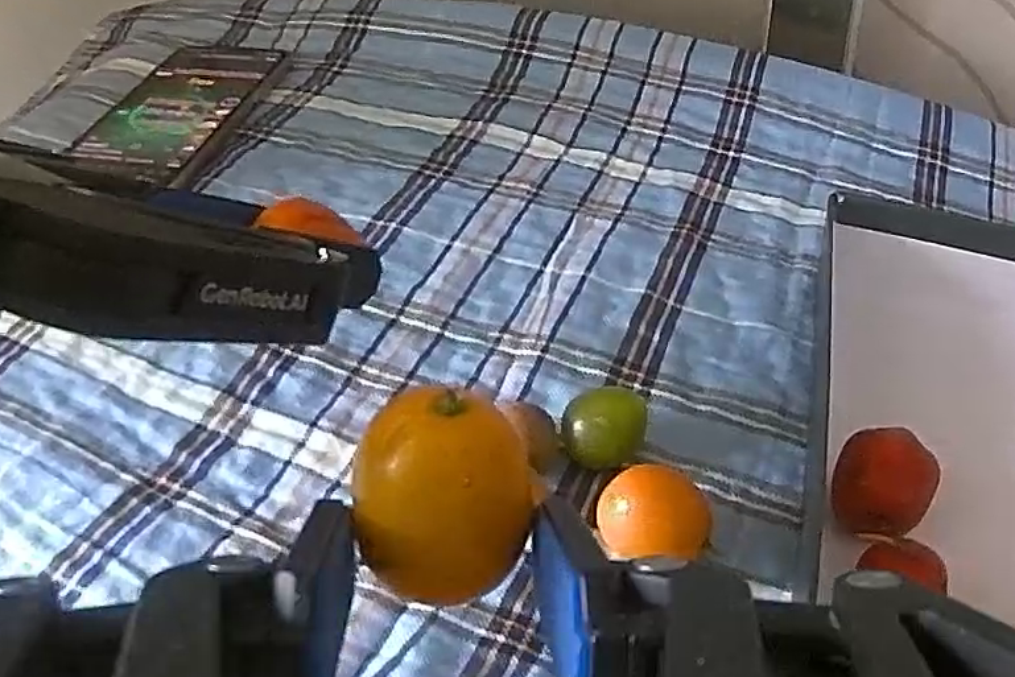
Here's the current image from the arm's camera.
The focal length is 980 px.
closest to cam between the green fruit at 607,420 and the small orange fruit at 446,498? Pretty sure it's the small orange fruit.
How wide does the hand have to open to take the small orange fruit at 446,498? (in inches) Looks like 1.0 in.
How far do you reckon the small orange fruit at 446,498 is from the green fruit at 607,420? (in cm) I'd say 18.0 cm.
